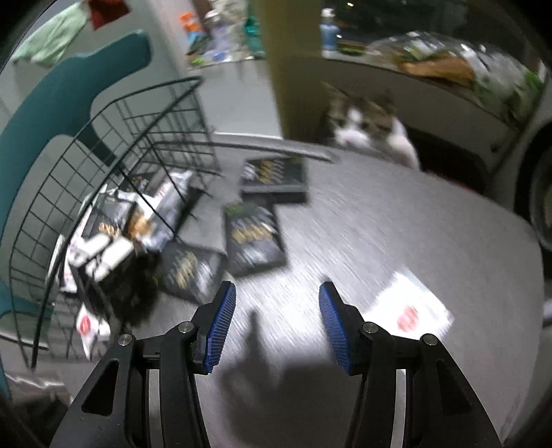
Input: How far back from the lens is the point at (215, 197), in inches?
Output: 8 inches.
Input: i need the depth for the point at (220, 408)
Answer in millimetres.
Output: 120 millimetres.
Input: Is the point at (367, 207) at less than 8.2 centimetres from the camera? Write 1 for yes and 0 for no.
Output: 0
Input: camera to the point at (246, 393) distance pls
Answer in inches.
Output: 5 inches.
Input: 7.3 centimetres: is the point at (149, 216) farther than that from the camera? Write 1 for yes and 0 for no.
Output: 1
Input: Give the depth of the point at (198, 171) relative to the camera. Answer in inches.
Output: 9 inches.
